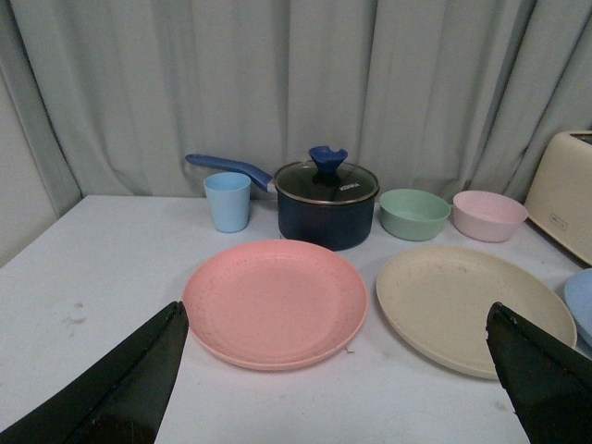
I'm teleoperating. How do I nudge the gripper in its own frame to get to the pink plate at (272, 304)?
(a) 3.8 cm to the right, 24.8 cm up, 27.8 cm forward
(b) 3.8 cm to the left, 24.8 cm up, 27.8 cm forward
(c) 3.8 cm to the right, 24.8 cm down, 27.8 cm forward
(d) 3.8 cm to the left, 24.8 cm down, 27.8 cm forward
d
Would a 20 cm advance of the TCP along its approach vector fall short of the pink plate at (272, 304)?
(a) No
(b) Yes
b
